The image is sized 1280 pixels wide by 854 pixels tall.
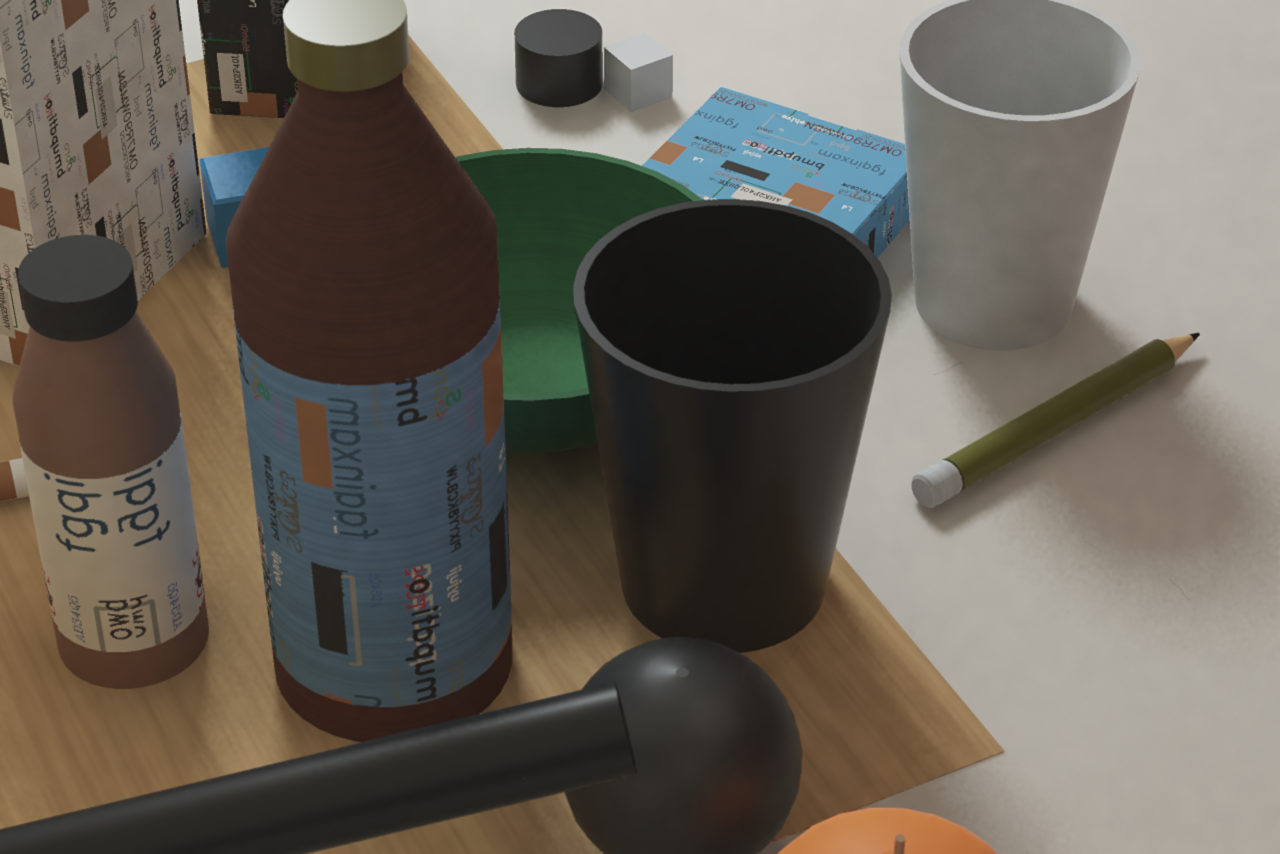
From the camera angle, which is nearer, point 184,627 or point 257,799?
point 257,799

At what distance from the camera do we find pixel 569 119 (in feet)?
3.393

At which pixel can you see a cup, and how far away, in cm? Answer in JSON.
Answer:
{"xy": [729, 455], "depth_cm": 75.4}

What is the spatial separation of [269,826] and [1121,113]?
1.284 ft

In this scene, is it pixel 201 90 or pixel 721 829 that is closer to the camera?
pixel 721 829

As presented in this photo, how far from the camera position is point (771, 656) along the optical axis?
816 mm

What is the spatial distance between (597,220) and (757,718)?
266mm

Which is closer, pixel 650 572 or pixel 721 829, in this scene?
pixel 721 829

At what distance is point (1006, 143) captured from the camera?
0.864 meters

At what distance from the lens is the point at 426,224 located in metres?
0.692

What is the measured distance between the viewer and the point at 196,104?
1.040m

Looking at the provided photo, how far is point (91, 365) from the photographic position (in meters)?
0.738

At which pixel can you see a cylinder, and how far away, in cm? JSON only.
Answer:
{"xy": [558, 57], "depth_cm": 102.6}

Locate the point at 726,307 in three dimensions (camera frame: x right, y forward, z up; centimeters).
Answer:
(2.6, 82.0, 3.5)

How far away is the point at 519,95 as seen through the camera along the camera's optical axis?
1047 mm

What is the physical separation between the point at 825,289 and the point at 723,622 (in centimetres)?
10.1

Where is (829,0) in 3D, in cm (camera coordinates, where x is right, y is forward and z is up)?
(7.5, 110.0, 16.9)

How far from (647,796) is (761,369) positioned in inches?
6.58

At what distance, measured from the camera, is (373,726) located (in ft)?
2.573
